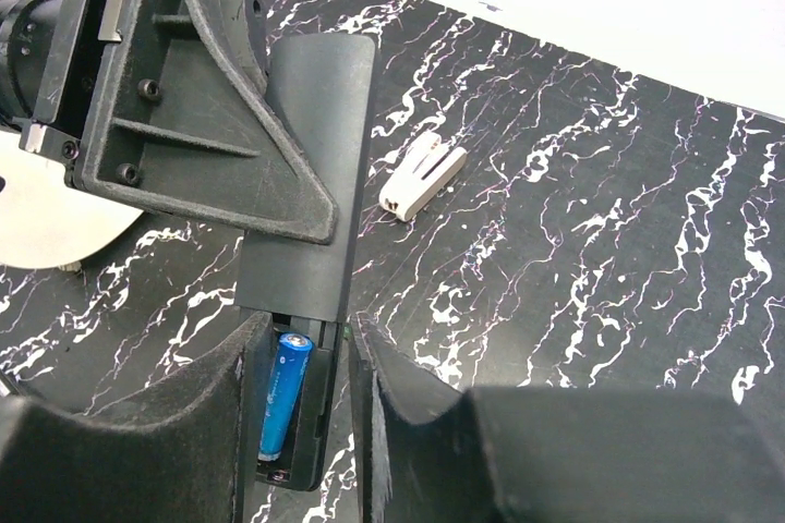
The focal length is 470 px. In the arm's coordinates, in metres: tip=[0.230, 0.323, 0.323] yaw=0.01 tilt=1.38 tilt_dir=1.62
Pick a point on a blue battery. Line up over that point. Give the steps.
Blue battery: pixel (288, 373)
Where the gripper would land: (307, 322)
Offset right in the image ≈ -0.006 m
Offset up in the image ≈ -0.014 m
Image right, in the arm's axes = (cos(yaw), sin(yaw)) = (cos(0.01), sin(0.01)) = (1.000, 0.010)
Image up, in the arm's axes = (-sin(yaw), cos(yaw)) = (-0.010, 1.000)
Move = offset right × image right + offset up × image up = -0.006 × (1.000, 0.010) + (-0.014) × (-0.010, 1.000) = (-0.006, -0.014) m
Target = tip + move = (0.230, 0.323) + (-0.006, -0.014) = (0.224, 0.309) m
Length of the move = √((-0.006)² + (-0.014)²) = 0.015 m
Lined up to begin with (within 0.02 m)? 0.015 < 0.02, so yes
